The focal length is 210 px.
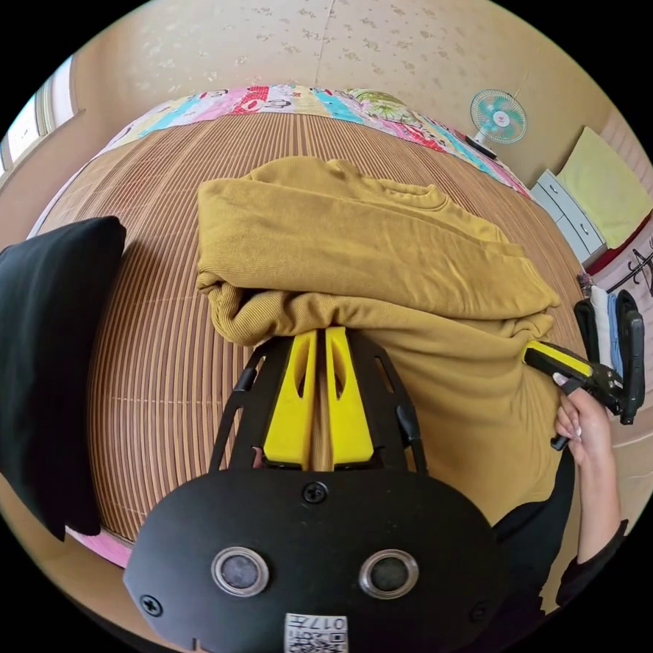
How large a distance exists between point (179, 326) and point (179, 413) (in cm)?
9.1

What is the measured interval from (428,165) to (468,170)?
337mm

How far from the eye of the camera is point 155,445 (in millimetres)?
137

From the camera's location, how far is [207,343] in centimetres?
18.6

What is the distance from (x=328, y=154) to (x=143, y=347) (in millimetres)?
516

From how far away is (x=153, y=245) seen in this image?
0.221 meters

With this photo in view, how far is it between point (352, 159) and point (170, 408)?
57.3cm

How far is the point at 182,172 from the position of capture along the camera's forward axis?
294mm

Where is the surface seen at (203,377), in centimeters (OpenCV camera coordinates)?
(-11.8, 4.8, 17.3)

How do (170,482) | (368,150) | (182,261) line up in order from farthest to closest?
(368,150), (182,261), (170,482)

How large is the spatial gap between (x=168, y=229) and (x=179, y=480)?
0.324 m

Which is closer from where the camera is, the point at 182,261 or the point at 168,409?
the point at 168,409

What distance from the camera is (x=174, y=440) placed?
0.144 meters

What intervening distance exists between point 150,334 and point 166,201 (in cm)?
25.4

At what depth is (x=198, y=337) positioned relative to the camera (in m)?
0.187

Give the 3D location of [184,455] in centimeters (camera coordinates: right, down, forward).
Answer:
(-13.2, 11.9, 14.1)

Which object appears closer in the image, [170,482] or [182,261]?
[170,482]

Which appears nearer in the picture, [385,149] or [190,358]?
[190,358]

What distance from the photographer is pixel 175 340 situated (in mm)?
182

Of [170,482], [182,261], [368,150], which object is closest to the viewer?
[170,482]

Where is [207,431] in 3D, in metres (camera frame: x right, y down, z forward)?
(-0.108, 0.095, 0.155)

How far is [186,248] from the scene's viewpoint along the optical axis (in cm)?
22.6

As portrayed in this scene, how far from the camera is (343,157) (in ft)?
1.295
